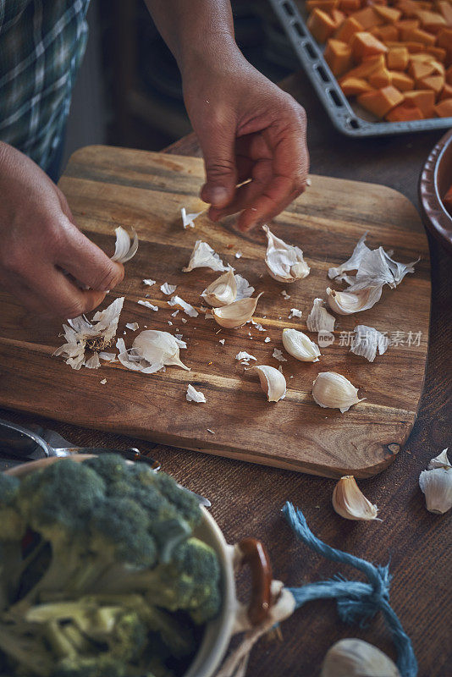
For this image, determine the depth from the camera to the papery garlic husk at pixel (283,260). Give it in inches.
About 22.0 in.
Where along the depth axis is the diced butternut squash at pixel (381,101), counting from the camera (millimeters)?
Somewhere near 652 mm.
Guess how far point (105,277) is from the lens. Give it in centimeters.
48.8 cm from the camera.
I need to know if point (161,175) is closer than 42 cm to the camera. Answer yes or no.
No
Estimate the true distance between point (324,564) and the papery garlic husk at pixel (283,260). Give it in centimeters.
Best guess: 20.4 cm.
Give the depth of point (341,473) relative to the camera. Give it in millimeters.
Maybe 468 mm.
